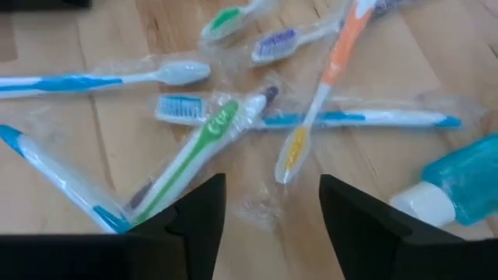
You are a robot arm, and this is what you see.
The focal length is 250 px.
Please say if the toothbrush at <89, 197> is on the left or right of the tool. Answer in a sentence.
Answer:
For the toothbrush at <89, 197>, it's left.
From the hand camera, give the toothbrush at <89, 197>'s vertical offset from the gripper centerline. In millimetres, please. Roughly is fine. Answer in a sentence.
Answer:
Offset is 10 millimeters down.
